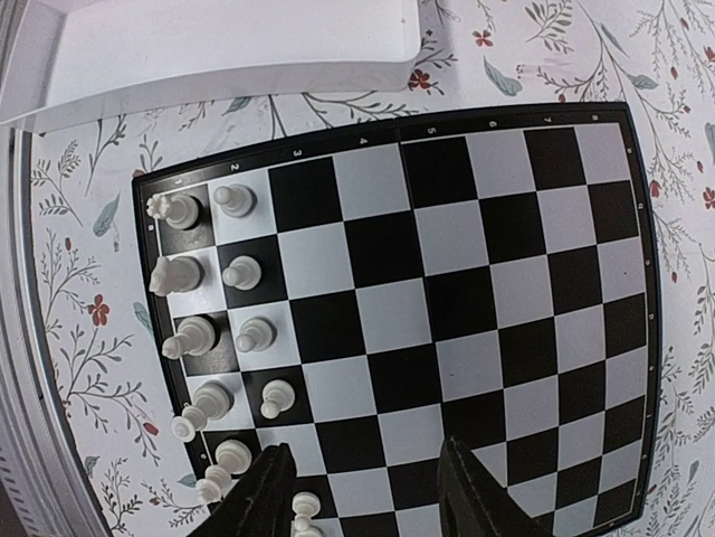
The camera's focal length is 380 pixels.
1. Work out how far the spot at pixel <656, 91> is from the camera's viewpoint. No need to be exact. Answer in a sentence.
Measured from the camera, the spot at pixel <656, 91> is 7 inches away.
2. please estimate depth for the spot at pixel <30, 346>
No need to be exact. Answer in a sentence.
The z-distance from the camera to the spot at pixel <30, 346> is 8 inches.
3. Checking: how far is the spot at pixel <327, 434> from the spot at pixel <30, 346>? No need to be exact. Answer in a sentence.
The distance of the spot at pixel <327, 434> from the spot at pixel <30, 346> is about 9 inches.
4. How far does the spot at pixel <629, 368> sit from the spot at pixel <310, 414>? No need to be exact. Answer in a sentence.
Between the spot at pixel <310, 414> and the spot at pixel <629, 368>, the distance is 7 inches.
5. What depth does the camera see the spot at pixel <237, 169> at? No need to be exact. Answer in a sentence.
The range from the camera to the spot at pixel <237, 169> is 7 inches.
